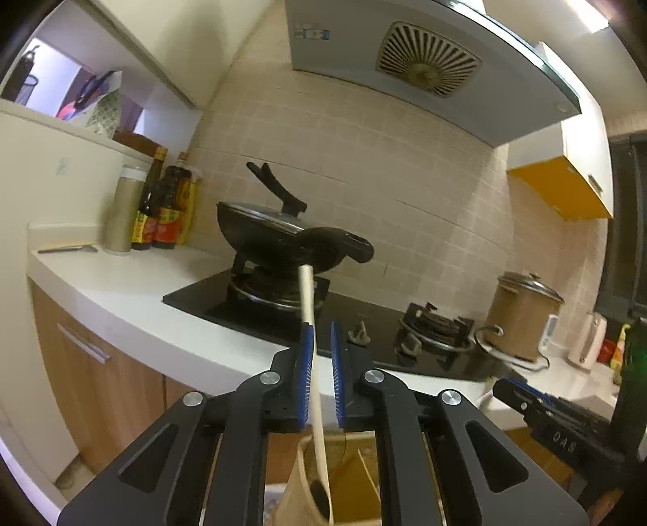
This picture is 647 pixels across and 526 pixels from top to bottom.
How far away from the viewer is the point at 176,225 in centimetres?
64.7

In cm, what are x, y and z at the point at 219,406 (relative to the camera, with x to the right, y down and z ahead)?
(-3.4, 4.5, 6.6)

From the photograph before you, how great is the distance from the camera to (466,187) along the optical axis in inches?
32.23

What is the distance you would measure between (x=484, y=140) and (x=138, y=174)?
3.919ft

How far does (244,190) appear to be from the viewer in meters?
0.79

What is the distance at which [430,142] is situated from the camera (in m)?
0.79

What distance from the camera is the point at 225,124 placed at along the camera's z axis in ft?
2.48

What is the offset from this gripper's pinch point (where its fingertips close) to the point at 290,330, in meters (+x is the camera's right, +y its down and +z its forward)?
(-0.051, 0.062, 0.248)

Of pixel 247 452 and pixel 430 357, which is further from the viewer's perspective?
pixel 430 357

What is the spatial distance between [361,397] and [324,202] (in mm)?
780

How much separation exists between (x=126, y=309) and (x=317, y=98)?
0.87 m

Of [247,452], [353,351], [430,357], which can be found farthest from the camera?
[430,357]

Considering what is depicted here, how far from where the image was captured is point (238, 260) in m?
0.56

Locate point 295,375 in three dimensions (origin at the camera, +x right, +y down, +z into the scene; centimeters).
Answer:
(-1.0, 3.9, 8.3)

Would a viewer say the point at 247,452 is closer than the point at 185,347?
Yes

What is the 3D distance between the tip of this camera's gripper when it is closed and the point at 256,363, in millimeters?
170

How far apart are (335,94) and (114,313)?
927mm

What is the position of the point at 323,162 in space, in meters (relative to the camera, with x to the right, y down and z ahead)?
(-0.001, -0.356, 0.792)

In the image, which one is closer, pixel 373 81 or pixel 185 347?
pixel 185 347

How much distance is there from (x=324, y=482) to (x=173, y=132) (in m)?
1.05

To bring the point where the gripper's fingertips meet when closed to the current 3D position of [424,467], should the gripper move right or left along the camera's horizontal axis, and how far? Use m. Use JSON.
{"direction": "right", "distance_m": 0.025}

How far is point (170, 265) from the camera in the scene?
1.632 feet

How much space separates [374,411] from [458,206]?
0.95 metres

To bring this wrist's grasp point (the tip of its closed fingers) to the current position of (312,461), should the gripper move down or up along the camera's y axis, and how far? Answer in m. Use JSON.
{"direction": "down", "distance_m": 0.090}

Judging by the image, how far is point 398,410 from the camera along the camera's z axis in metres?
0.06

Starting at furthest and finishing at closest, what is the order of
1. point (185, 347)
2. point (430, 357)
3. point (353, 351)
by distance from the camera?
1. point (430, 357)
2. point (185, 347)
3. point (353, 351)

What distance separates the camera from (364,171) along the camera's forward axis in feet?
2.63
